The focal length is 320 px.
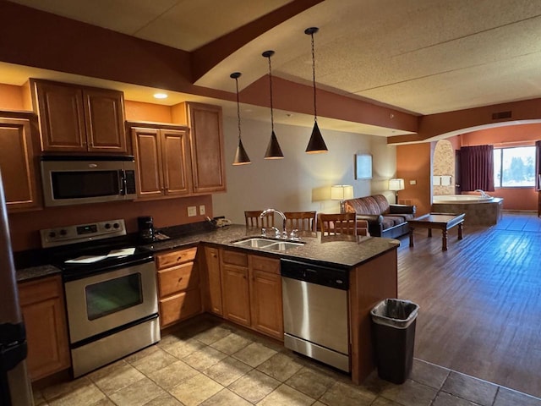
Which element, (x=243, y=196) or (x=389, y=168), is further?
(x=389, y=168)

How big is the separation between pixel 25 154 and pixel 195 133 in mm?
1562

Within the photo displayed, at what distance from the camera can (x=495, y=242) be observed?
6.44 metres

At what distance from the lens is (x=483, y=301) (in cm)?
362

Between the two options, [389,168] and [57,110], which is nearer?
[57,110]

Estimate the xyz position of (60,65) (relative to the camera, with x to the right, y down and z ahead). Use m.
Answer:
(-1.58, -1.03, 2.42)

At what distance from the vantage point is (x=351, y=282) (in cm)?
224

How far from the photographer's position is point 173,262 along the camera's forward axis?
3.16m

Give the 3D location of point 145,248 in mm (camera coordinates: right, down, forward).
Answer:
(-1190, 432, 3070)

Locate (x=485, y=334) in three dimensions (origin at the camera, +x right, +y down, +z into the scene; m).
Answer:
(1.95, 1.19, 2.91)

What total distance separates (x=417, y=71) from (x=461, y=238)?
4325 mm

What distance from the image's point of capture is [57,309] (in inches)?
95.7

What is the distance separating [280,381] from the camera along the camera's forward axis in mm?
2365

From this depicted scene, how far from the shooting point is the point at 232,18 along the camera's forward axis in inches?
100

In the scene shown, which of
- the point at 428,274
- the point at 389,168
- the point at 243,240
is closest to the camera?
the point at 243,240

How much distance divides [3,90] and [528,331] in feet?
16.4

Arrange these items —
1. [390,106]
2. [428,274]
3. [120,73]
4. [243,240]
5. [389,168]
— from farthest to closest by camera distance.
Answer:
[389,168] > [390,106] > [428,274] > [243,240] > [120,73]

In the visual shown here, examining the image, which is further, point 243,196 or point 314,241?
point 243,196

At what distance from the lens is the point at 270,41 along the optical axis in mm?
2619

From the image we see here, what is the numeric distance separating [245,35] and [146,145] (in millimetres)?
1407

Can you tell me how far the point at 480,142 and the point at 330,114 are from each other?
8287 mm

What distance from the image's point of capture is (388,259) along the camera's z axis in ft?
8.73

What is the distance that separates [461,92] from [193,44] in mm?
4473
